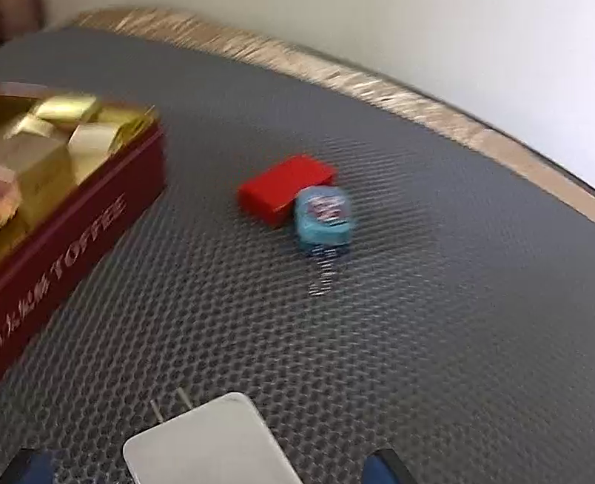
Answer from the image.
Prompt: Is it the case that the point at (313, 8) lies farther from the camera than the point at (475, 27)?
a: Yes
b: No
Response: a

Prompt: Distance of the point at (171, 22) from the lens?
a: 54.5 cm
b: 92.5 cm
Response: a

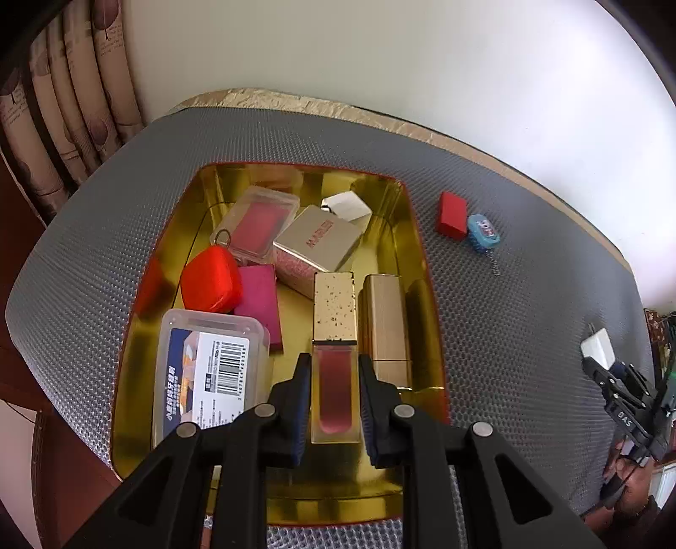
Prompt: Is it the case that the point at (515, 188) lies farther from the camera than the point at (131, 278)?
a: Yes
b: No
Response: a

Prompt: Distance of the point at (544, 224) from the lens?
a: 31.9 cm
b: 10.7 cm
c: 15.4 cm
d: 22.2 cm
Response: a

